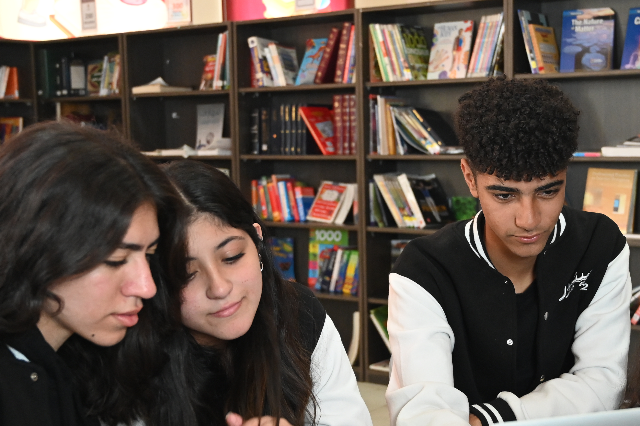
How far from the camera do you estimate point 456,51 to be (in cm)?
408

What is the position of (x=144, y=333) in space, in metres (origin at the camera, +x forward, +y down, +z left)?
(1.27, 0.17, 0.25)

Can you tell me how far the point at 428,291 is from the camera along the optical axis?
72.2 inches

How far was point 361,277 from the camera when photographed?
14.5ft

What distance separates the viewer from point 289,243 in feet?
15.8

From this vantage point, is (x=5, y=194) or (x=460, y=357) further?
(x=460, y=357)

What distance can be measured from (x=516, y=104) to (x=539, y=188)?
19 cm

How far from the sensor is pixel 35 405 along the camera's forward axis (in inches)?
39.8

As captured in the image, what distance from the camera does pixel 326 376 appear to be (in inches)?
60.1

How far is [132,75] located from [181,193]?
12.9ft

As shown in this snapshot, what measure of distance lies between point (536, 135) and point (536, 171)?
77 millimetres

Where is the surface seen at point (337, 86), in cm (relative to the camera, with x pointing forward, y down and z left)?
(437, -62, -9)

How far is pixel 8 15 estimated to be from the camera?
17.9 feet

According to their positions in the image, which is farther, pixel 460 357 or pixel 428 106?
pixel 428 106

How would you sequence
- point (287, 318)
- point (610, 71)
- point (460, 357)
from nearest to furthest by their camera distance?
1. point (287, 318)
2. point (460, 357)
3. point (610, 71)

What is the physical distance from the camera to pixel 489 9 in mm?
4123

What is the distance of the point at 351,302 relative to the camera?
4.70 metres

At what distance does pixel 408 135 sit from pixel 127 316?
326 cm

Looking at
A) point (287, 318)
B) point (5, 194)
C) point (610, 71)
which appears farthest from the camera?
point (610, 71)

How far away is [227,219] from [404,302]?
58cm

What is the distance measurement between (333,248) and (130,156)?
11.5 ft

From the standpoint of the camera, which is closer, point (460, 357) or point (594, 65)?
point (460, 357)

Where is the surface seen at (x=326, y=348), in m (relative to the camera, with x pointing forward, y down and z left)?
(1.55, 0.24, -0.01)
